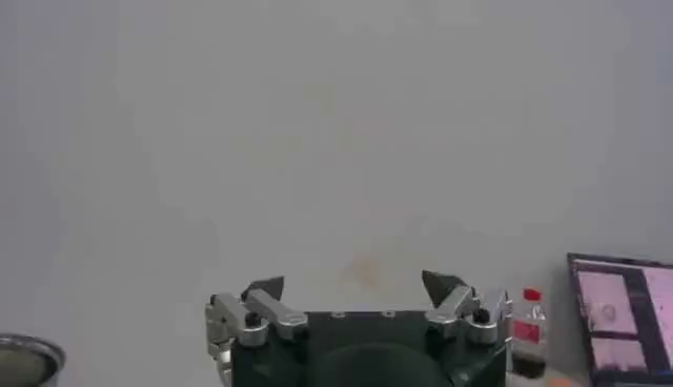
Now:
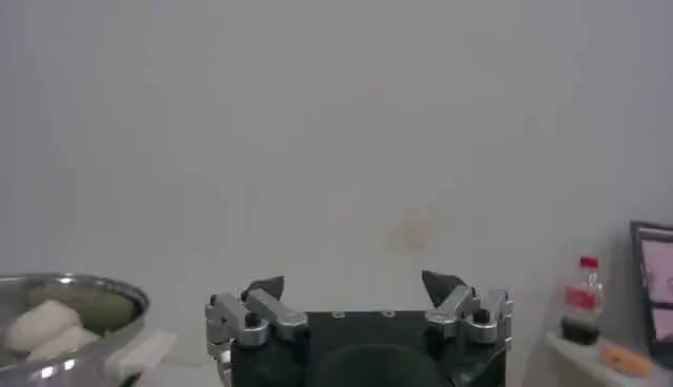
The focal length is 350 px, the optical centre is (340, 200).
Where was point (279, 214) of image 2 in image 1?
[225, 252]
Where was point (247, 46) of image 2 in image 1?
[195, 83]
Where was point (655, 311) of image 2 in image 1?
[593, 341]
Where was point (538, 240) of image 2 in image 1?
[485, 273]
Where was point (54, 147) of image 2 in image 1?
out of view
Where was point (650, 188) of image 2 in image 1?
[582, 221]
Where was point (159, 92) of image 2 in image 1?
[99, 126]
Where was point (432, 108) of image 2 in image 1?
[380, 146]
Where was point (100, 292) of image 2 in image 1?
[9, 350]
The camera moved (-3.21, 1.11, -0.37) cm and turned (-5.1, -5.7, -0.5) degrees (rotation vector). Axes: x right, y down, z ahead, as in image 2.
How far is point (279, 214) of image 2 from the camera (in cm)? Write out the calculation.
Same point in image 1: (225, 252)
Lens distortion: small
Without the rotation = (225, 252) rotated by (5.1, 5.7, 0.5) degrees = (263, 219)
Disparity in x = 263 - 279 = -16 px
Pixels from centre = 263 - 340 = -77 px
Depth = (focal length * move right - pixels from centre * move ahead) / disparity = (350 * (-3.21) - (-77) * (-0.37)) / (-16) = (-1123.5 - 28.49) / (-16) = -1151.99 / (-16) = 72.0 cm
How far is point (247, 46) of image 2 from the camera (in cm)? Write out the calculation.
Same point in image 1: (195, 83)
Lens distortion: small
Without the rotation = (195, 83) rotated by (5.1, 5.7, 0.5) degrees = (231, 51)
Disparity in x = 231 - 247 = -16 px
Pixels from centre = 231 - 340 = -109 px
Depth = (focal length * move right - pixels from centre * move ahead) / disparity = (350 * (-3.21) - (-109) * (-0.37)) / (-16) = (-1123.5 - 40.33) / (-16) = -1163.83 / (-16) = 72.7 cm
